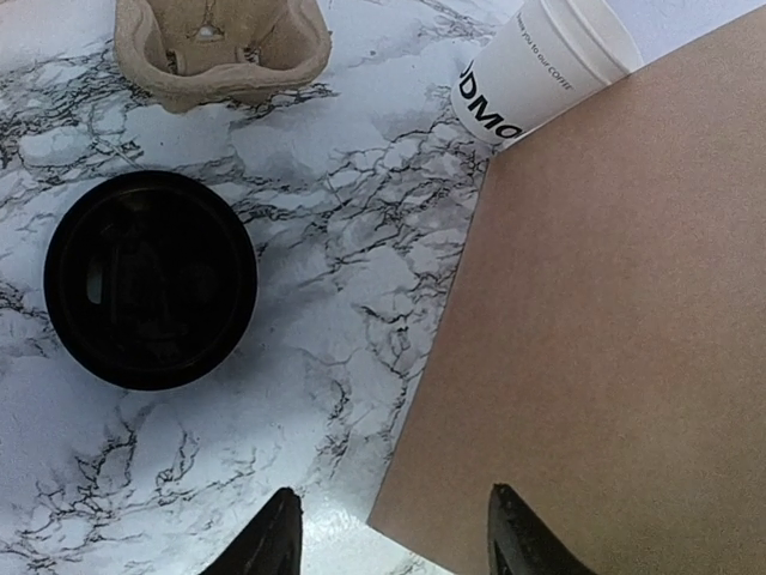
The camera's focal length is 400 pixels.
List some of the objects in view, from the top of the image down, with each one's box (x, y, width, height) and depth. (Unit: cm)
white paper cup: [451, 0, 192, 144]; 19.4 cm
cardboard cup carrier: [115, 0, 215, 113]; 17.7 cm
brown cardboard box: [371, 8, 395, 567]; 13.3 cm
black round lid: [44, 171, 213, 220]; 15.2 cm

